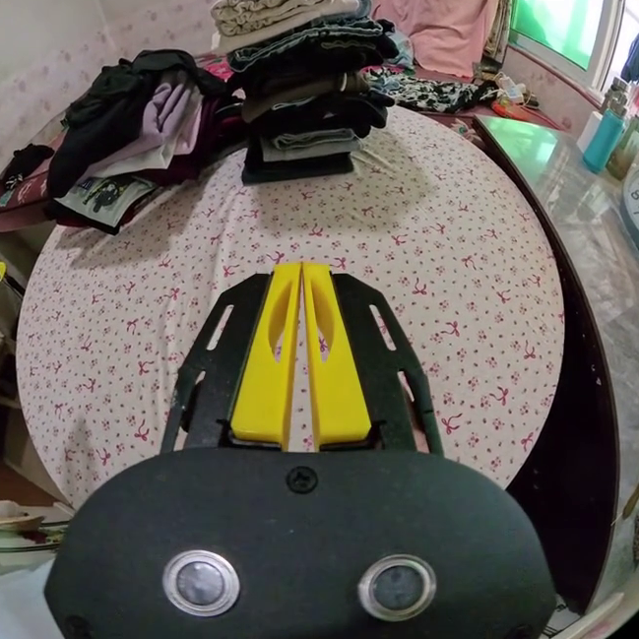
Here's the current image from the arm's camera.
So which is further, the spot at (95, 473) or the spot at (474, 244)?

The spot at (474, 244) sits farther back.

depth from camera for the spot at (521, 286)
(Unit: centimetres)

Maybe 40.1 cm.

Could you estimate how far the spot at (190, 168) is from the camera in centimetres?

50.0 cm, roughly.

